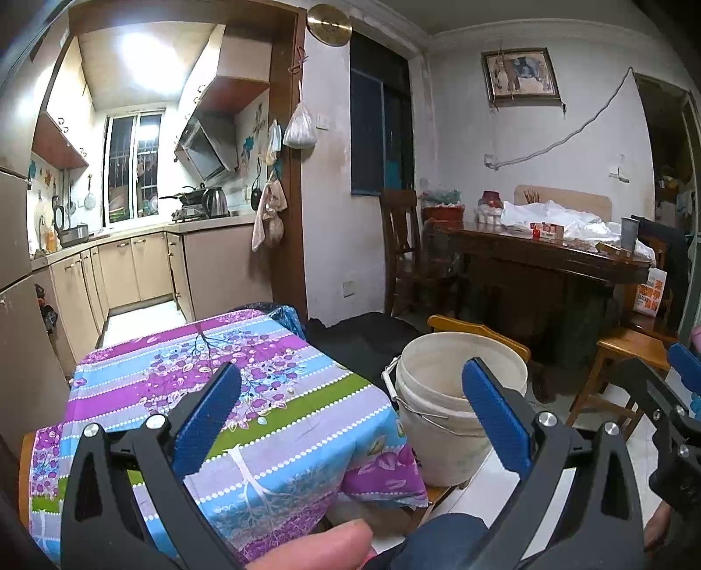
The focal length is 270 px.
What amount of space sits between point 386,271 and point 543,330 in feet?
3.698

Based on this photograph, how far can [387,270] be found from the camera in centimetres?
188.6

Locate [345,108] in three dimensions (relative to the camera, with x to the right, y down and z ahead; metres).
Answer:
(-0.045, -1.102, 1.356)

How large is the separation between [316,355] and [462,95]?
2.336 metres

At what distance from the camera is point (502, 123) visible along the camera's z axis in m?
1.533

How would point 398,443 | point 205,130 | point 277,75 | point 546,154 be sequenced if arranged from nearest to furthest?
point 398,443 < point 277,75 < point 546,154 < point 205,130

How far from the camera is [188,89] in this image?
1675 millimetres

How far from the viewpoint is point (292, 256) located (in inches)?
54.54

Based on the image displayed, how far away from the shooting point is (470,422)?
34.3cm

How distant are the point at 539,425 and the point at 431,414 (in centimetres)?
34.4

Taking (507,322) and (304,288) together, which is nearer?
(507,322)

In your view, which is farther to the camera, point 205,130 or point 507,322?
point 205,130

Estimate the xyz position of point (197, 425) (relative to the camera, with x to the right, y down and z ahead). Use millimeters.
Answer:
(-53, 46, 71)

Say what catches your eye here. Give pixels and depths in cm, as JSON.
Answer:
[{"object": "worktop", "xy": [272, 395], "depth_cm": 41.2}]

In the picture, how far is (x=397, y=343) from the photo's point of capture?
131.1cm

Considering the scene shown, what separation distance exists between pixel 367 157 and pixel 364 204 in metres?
0.350

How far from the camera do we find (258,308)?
1.403m

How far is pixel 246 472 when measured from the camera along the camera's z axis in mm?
259
